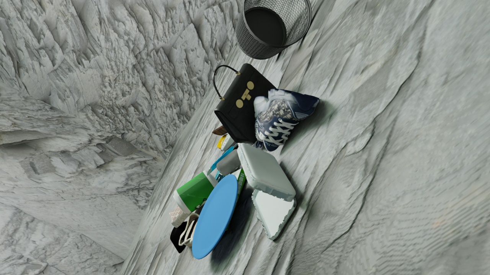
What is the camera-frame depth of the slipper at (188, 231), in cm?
108.4
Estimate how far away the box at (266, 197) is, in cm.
70.2
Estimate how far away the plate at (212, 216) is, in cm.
88.7
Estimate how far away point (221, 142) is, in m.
1.350
